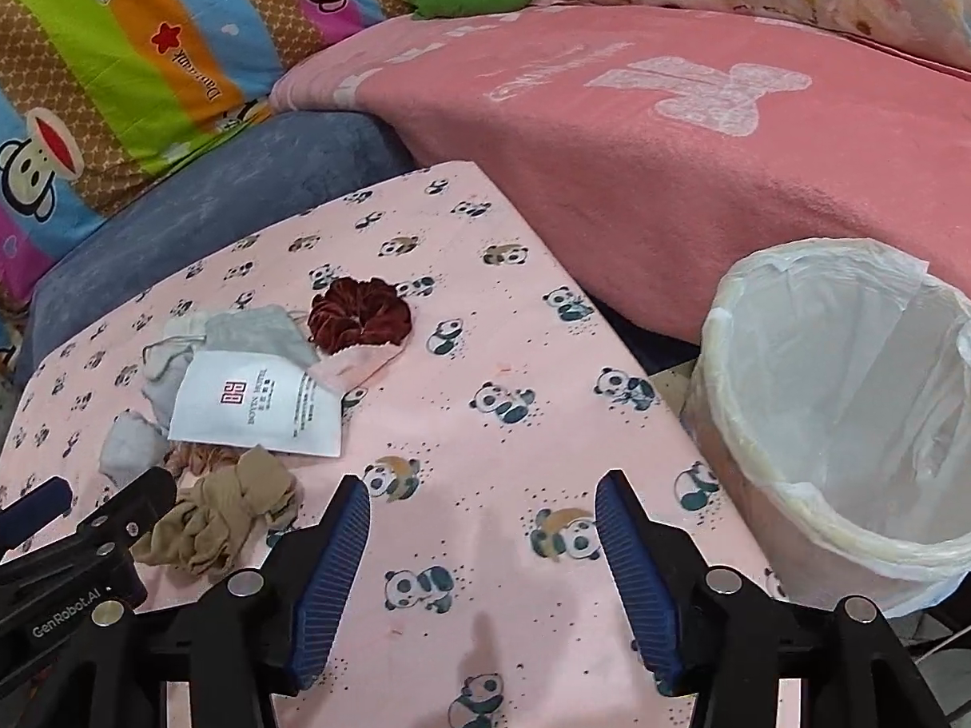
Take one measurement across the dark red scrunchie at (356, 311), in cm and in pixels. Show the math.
Real span ≈ 7.0 cm
Edge pixels: (308, 319), (408, 305)
Span in pixels = sqrt((408 - 308)^2 + (319 - 305)^2) = 101 px
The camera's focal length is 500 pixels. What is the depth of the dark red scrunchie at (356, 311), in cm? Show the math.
Distance from the camera = focal length * real span / span in pixels = 500 * 7.0 / 101 = 34.7 cm
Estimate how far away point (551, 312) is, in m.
0.320
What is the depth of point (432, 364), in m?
0.311
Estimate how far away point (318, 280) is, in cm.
40.5
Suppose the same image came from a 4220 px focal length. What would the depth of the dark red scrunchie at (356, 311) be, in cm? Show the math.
Distance from the camera = focal length * real span / span in pixels = 4220 * 7.0 / 101 = 292.5 cm
